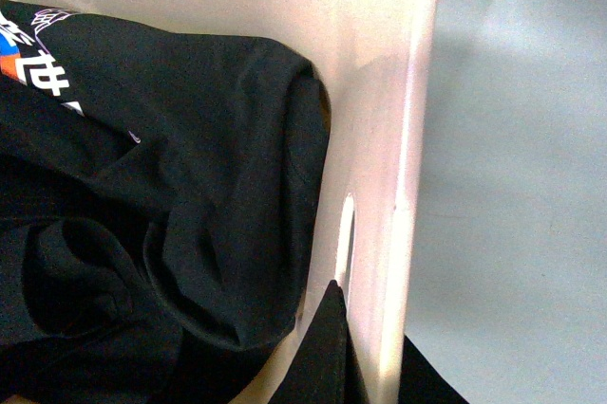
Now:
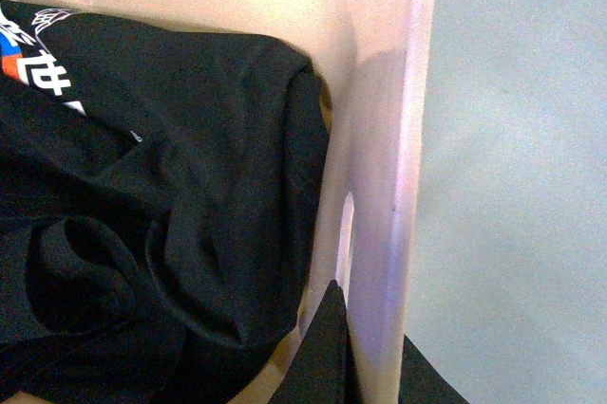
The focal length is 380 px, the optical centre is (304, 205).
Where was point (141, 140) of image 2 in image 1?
[139, 141]
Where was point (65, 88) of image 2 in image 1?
[63, 89]
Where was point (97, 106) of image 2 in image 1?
[95, 107]
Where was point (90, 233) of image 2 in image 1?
[90, 235]
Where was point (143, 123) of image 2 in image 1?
[141, 124]
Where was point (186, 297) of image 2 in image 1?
[187, 299]
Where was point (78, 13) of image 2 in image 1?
[78, 14]
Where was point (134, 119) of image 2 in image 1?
[132, 119]
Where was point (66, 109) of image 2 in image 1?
[64, 109]
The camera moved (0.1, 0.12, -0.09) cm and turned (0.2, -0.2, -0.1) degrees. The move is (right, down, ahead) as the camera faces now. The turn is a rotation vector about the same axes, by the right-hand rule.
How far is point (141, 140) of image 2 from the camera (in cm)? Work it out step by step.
Match in image 1: (139, 141)
Lens distortion: small
Without the rotation = (139, 141) rotated by (-0.2, 0.2, 0.1) degrees = (141, 142)
Parallax in y = 142 - 140 = 2 px, too small to triangulate
Estimated depth ≈ 23.0 cm
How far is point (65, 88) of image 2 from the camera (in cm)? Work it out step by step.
Match in image 1: (63, 89)
Lens distortion: small
Without the rotation = (63, 89) rotated by (-0.2, 0.2, 0.1) degrees = (65, 90)
Parallax in y = 90 - 88 = 2 px, too small to triangulate
Estimated depth ≈ 22.9 cm
